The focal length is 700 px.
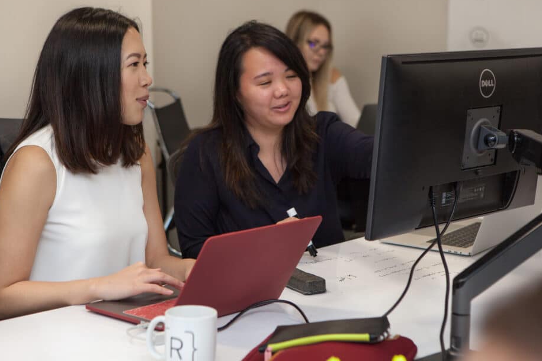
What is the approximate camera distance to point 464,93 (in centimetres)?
120

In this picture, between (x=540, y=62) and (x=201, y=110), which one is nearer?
(x=540, y=62)

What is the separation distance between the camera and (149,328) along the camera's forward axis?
102 centimetres

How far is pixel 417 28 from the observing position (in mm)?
4261

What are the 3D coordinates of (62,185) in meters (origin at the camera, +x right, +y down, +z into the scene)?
(-0.45, 0.01, 1.52)

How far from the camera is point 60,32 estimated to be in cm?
152

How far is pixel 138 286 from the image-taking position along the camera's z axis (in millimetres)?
1298

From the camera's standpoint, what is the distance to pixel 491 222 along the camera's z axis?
167 centimetres

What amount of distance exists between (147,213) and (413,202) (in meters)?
0.78

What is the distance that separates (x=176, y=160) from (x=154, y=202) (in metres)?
0.37

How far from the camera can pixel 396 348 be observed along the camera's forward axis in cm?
106

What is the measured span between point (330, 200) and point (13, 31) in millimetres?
1336

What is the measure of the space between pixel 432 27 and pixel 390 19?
0.33 m

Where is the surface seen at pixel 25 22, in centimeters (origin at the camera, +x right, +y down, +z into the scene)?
(-90, -58, 255)

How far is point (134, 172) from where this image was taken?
1719 millimetres

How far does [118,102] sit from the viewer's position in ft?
5.12

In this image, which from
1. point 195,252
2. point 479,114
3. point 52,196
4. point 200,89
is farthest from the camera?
point 200,89

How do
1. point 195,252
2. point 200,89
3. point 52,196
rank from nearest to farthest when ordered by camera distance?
1. point 52,196
2. point 195,252
3. point 200,89

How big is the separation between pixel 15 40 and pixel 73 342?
1.70m

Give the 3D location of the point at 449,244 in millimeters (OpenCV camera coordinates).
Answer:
(448, 162, 1770)

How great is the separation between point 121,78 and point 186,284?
65 cm

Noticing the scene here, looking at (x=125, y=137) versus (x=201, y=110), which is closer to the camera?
(x=125, y=137)

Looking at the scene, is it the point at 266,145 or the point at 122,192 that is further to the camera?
the point at 266,145
